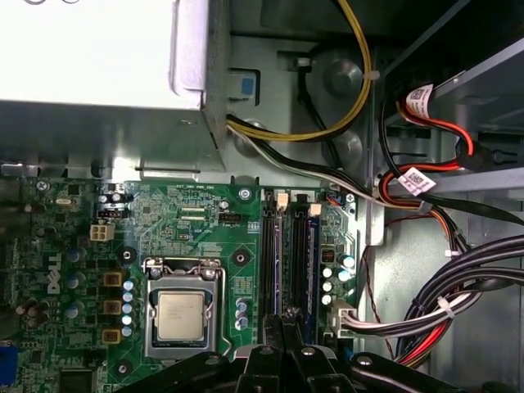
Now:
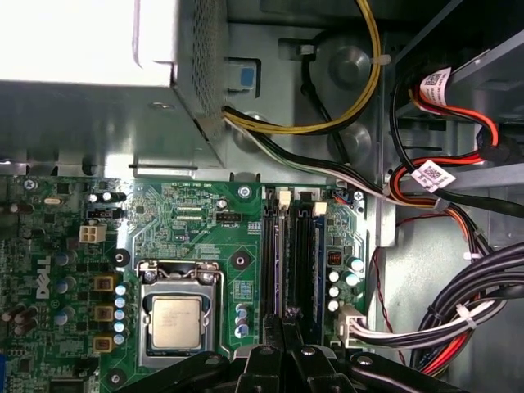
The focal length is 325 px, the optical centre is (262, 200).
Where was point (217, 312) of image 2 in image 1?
[219, 306]
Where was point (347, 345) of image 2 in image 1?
[339, 336]
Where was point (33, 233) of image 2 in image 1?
[46, 232]
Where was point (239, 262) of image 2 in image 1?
[239, 259]
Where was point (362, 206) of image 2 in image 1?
[353, 208]
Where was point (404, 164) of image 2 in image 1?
[391, 170]
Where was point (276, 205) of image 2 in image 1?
[274, 206]
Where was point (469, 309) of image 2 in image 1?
[449, 301]
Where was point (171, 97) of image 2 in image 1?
[198, 117]
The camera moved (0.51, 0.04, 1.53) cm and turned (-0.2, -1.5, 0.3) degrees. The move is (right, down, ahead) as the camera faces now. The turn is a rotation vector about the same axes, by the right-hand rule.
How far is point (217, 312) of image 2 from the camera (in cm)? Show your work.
Match in image 1: (219, 306)
Lens distortion: small
Without the rotation = (219, 306) rotated by (0.2, 1.5, -0.3) degrees = (228, 305)
Parallax in x = 228 - 217 = 11 px
Pixels from centre = 228 - 262 = -34 px
Depth = (focal length * move right - pixels from centre * move ahead) / parallax = (325 * 0.51 - (-34) * 1.53) / 11 = (165.75 - (-52.02)) / 11 = 217.77 / 11 = 19.8 cm
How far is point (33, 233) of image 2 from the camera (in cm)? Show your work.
Match in image 1: (46, 232)
Lens distortion: small
Without the rotation = (46, 232) rotated by (0.2, 1.5, -0.3) degrees = (58, 231)
Parallax in x = 58 - 33 = 25 px
Pixels from centre = 58 - 262 = -204 px
Depth = (focal length * move right - pixels from centre * move ahead) / parallax = (325 * 0.51 - (-204) * 1.53) / 25 = (165.75 - (-312.12)) / 25 = 477.87 / 25 = 19.1 cm
